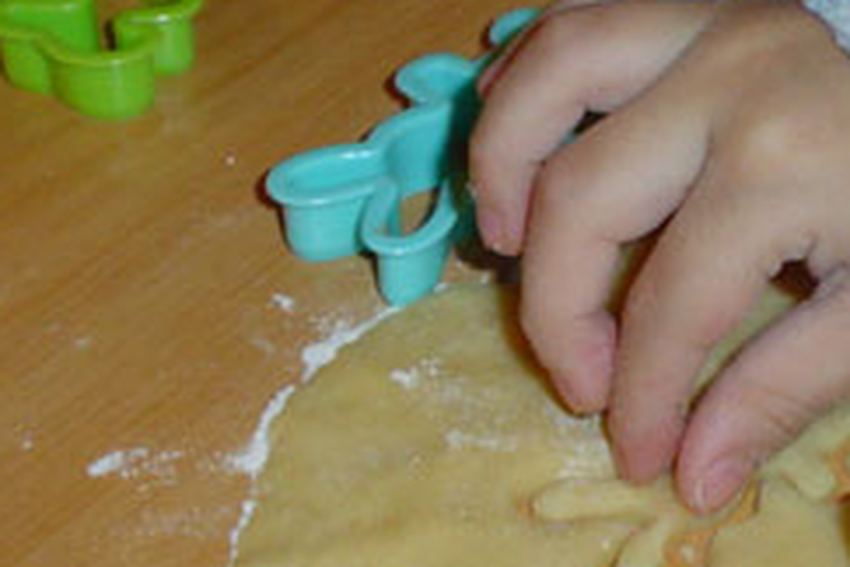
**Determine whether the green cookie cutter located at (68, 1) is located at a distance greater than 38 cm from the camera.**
yes

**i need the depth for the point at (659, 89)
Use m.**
0.471 m

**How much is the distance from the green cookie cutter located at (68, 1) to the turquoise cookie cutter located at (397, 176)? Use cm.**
8.1 cm

